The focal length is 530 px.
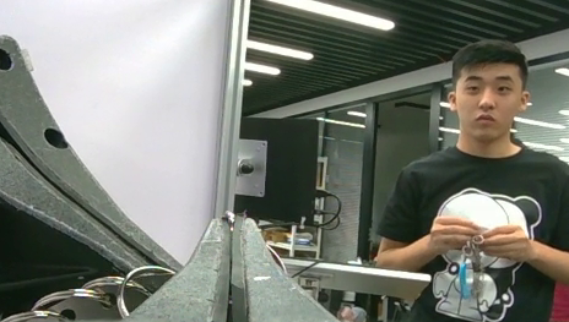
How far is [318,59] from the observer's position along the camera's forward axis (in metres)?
5.11

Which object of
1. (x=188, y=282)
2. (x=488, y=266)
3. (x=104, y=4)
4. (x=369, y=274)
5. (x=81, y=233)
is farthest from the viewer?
(x=488, y=266)

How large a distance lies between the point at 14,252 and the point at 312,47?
4.85 meters

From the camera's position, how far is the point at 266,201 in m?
1.08

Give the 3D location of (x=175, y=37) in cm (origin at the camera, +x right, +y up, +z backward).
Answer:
(-18.6, 21.1, -89.1)

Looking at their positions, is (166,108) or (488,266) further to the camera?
(488,266)

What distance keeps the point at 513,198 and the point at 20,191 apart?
4.143 feet

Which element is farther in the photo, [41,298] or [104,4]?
[104,4]

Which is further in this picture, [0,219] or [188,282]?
[0,219]

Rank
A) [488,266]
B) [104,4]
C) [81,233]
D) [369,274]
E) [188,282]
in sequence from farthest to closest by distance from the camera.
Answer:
[488,266] > [369,274] > [104,4] > [81,233] > [188,282]

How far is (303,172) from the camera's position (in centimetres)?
107.1

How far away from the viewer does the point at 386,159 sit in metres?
5.70

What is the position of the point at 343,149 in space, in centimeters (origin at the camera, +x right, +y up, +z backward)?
(63.5, 12.0, -590.1)

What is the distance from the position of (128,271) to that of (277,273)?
7.2 cm

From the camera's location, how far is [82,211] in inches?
6.48

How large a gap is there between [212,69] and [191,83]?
4.8 centimetres

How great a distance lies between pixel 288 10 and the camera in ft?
13.54

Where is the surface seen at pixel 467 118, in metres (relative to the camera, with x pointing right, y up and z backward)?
(0.433, 0.102, -1.303)

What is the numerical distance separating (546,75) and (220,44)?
4401mm

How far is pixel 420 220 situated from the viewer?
1324mm

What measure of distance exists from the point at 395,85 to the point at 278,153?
451.6 centimetres

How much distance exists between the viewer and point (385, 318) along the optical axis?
447.5 centimetres

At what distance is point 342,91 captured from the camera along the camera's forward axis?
5.77 meters
